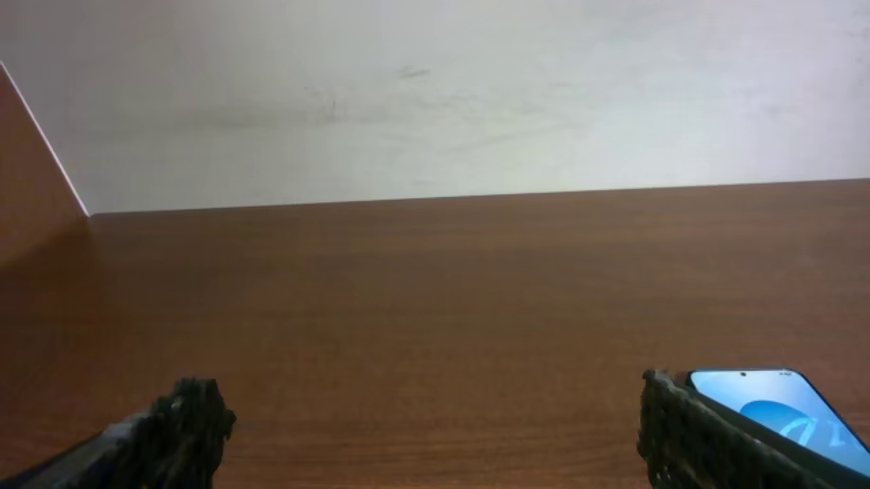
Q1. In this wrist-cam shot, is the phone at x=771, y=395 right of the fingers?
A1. Yep

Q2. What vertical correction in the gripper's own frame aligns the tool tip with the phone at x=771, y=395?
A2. 142 mm down

